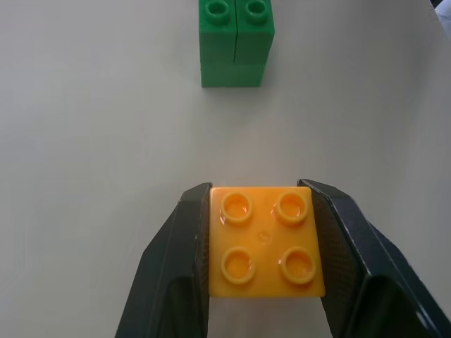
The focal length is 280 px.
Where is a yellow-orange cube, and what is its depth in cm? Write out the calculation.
Position in the image: (266, 242)
Edges: (266, 186), (266, 296)
Size in pixels = 296 - 186 = 110 px
Physical size ≈ 3.1 cm
Depth = focal length · physical size / size in pixels = 280 · 3.1 / 110 = 7.9 cm
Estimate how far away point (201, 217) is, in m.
0.073
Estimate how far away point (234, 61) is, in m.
0.127
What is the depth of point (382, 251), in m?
0.061
